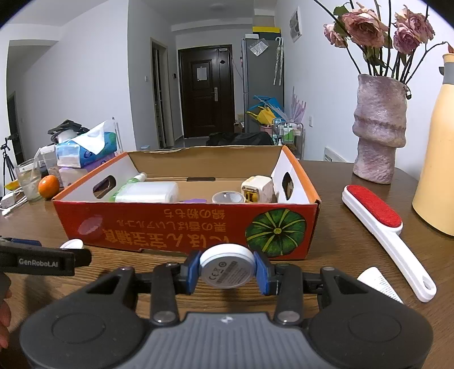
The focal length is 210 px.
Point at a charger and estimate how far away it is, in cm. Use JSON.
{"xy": [257, 189], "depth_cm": 28.9}
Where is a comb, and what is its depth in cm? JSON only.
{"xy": [379, 284], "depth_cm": 14.1}
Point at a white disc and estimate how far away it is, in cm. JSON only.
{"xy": [227, 267], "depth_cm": 12.2}
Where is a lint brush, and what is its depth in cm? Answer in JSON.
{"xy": [383, 227], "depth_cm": 21.7}
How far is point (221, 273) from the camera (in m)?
0.12
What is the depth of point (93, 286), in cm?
6.7
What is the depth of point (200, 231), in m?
0.21
